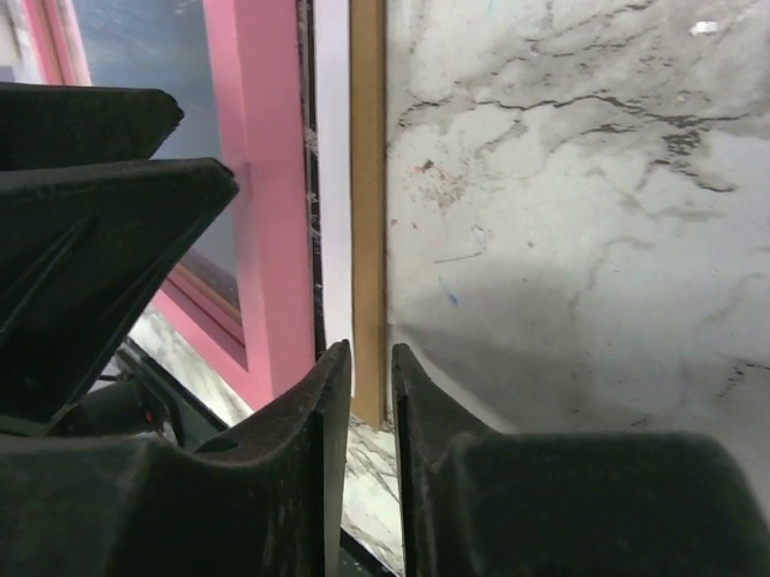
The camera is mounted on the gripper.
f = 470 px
Input: Depth to the brown backing board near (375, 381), please. (in metres)
Output: 0.174m
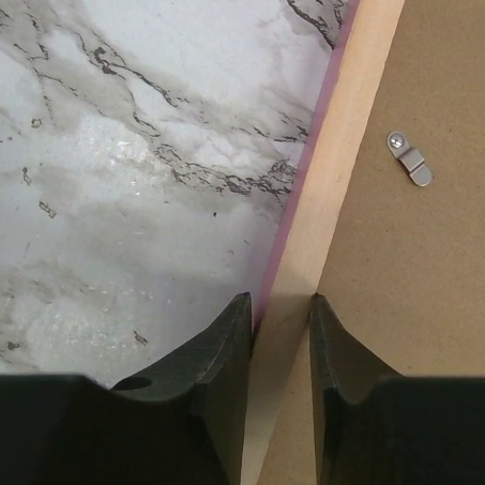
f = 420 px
Input: Depth to the small metal clip, please. (in metres)
Output: 0.158m
